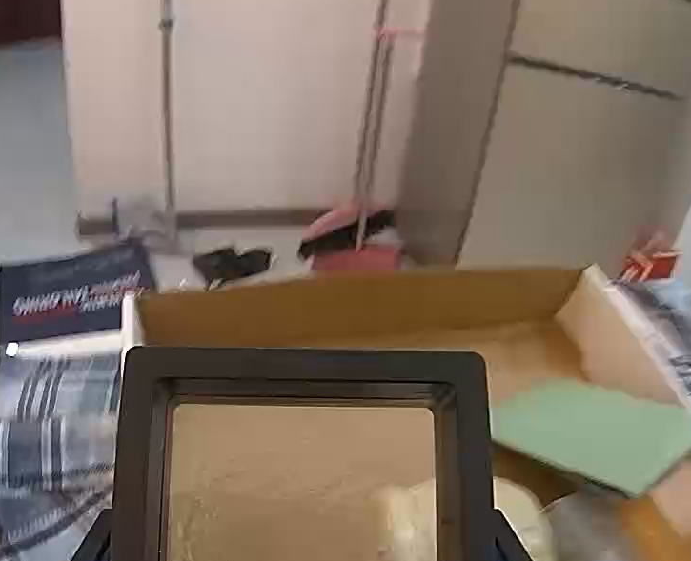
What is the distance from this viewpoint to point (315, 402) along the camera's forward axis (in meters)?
0.109

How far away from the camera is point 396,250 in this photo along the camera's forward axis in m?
1.651

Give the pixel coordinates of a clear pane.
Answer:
[300,523]

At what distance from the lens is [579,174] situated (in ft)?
4.190

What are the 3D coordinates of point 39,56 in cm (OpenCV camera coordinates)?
(-187.6, -148.9, 316.0)

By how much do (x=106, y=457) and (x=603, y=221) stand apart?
4.606 ft

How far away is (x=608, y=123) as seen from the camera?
1201 mm

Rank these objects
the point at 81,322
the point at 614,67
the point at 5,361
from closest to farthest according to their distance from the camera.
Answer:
the point at 5,361 → the point at 614,67 → the point at 81,322

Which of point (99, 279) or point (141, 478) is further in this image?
point (99, 279)

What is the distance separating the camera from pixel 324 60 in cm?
146.6

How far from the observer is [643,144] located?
1.253 metres

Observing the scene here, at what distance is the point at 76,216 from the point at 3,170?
61.7 centimetres

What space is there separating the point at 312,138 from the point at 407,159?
0.282m

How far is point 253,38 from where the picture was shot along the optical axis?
1387 millimetres

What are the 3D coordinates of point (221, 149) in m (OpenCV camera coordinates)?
(-0.330, -0.364, 1.549)

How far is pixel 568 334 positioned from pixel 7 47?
421.2 centimetres

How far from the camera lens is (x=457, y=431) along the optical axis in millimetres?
102

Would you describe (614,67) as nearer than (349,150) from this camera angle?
Yes
